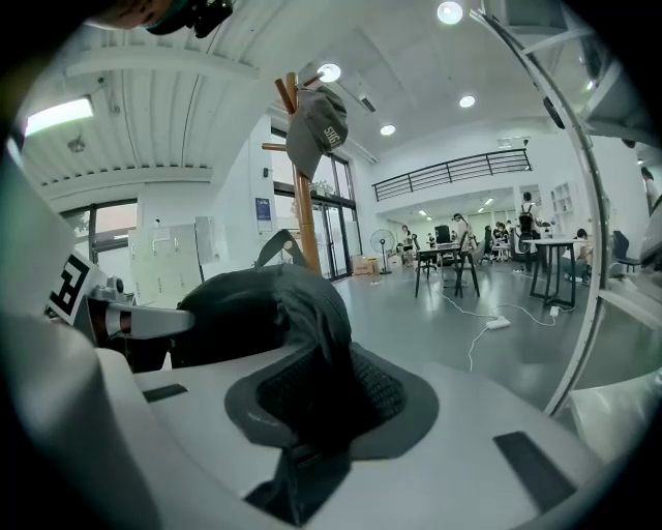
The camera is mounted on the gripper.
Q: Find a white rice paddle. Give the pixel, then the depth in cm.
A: I don't see any white rice paddle in this image.
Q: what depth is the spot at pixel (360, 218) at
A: Roughly 550 cm.
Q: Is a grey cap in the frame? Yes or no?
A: Yes.
